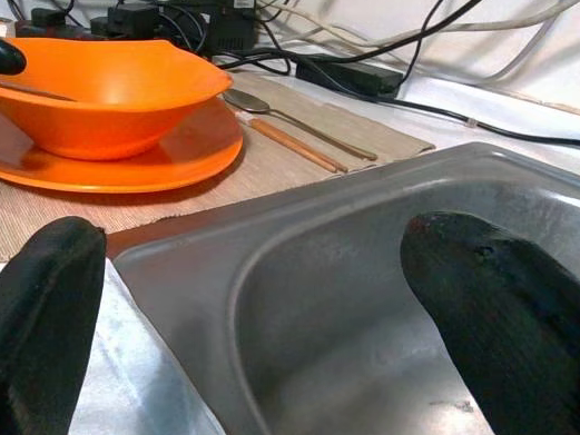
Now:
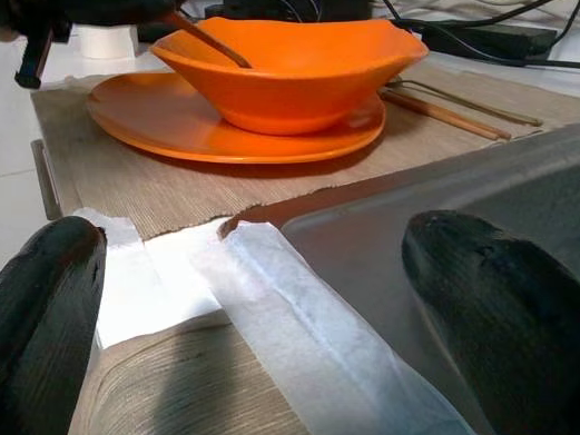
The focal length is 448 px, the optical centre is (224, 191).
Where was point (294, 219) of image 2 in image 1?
[130, 249]
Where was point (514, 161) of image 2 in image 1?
[347, 193]
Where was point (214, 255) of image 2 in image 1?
hidden
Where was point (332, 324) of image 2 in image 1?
[137, 359]
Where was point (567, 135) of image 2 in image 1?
[393, 170]
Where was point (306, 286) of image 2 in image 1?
[122, 320]
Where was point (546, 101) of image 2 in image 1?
[385, 137]
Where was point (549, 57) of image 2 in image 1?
[397, 96]
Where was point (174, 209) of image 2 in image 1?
[9, 238]
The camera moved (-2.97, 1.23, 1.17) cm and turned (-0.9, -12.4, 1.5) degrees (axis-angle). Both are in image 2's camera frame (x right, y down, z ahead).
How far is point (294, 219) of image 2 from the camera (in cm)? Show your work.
Match in image 1: (130, 249)
Lens distortion: small
With the camera's turn undone = (130, 249) rotated by (0.9, 12.4, -1.5) degrees = (230, 242)
Shift in x = 230 - 294 = -64 px
Pixels from centre = 230 - 224 = 6 px
Depth = (focal length × move right - pixels from centre × move ahead) / shift = (448 × (-2.97) - 6 × 1.17) / (-64) = (-1330.56 - 7.02) / (-64) = -1337.58 / (-64) = 20.9 cm
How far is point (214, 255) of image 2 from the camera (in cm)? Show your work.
Match in image 1: hidden, so can't triangulate
Depth by eye ≈ 18.3 cm
